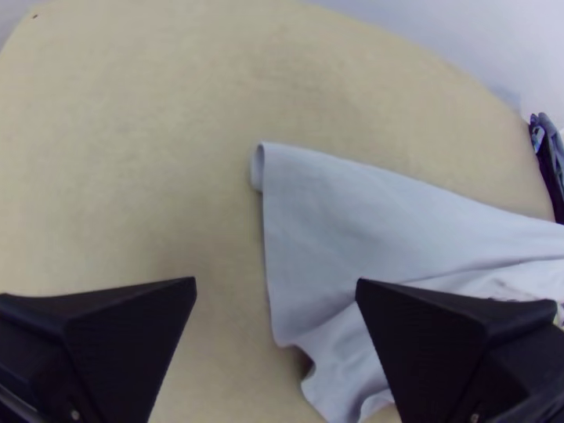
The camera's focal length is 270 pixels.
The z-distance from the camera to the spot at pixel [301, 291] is 162 mm.
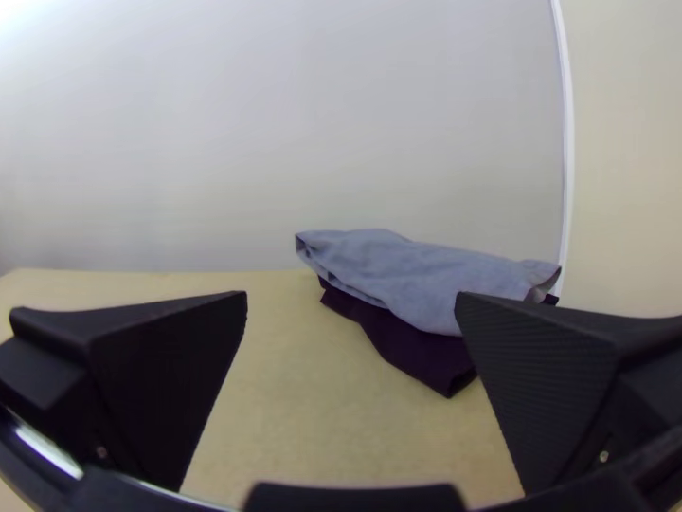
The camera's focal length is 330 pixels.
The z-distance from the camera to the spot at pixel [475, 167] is 612 mm.
